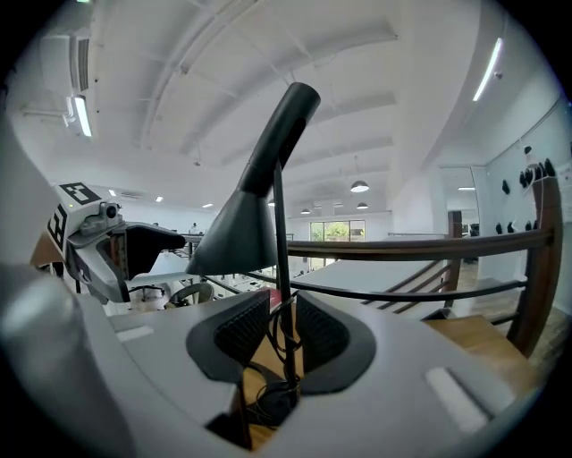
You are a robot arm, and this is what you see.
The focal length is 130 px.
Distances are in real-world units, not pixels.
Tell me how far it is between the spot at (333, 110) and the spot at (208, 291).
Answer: 11.5 ft
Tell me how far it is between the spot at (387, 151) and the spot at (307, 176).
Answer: 9.7 ft
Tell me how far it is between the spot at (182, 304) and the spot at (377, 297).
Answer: 3.5 ft
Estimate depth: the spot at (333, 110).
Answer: 7.1 ft
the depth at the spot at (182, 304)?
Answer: 2.2 ft
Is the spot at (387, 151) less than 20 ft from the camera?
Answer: yes
